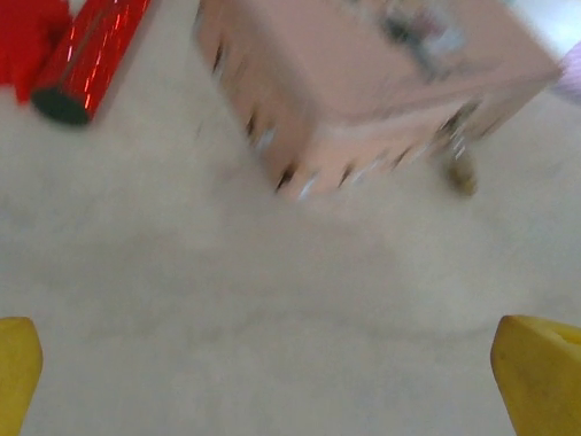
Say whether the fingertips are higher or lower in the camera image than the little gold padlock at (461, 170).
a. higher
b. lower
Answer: b
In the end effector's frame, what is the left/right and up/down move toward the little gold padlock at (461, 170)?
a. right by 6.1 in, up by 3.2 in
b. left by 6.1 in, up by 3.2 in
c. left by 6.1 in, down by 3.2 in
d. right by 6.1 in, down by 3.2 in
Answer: d
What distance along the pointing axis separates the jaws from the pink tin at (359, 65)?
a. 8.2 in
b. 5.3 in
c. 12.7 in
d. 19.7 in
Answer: a
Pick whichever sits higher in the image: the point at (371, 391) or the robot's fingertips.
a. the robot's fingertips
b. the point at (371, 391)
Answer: a
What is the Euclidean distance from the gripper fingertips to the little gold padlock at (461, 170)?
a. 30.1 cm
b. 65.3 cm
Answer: a
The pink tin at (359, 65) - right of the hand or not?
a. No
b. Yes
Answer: b
